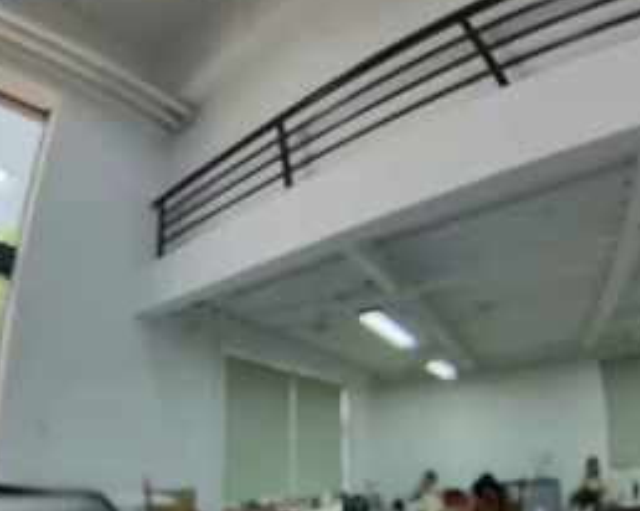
Operator: How far does point (x=85, y=336) lie from the point of view of this shot? In cm, please.
Robot: I'd say 270 centimetres.
Operator: What's the camera-distance offset of point (x=487, y=375) beyond point (x=308, y=420)? In cm, please.
Robot: 104 centimetres.
Operator: Say the depth of point (x=40, y=316). In cm, please.
Robot: Estimated at 241 centimetres.
Operator: Judge whether point (x=276, y=477) lies more than 600 centimetres away from the camera. (yes/no)
Robot: No.
